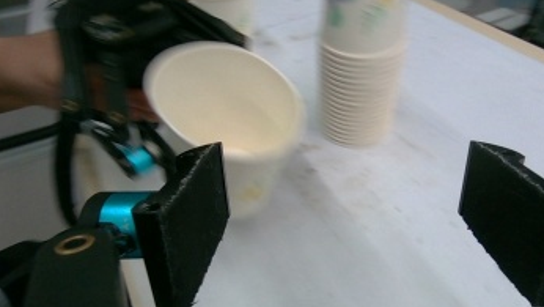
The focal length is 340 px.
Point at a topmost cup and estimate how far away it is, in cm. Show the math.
Position in the image: (365, 16)
Edge pixels: (323, 23), (403, 23)
Apparent size = 403 - 323 = 80 px
True size: about 6.0 cm
Distance = focal length * true size / apparent size = 340 * 6.0 / 80 = 25.5 cm
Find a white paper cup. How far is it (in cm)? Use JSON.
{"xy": [224, 99], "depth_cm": 18.4}
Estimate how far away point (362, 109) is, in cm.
29.7
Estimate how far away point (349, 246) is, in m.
0.258
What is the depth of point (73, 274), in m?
0.057
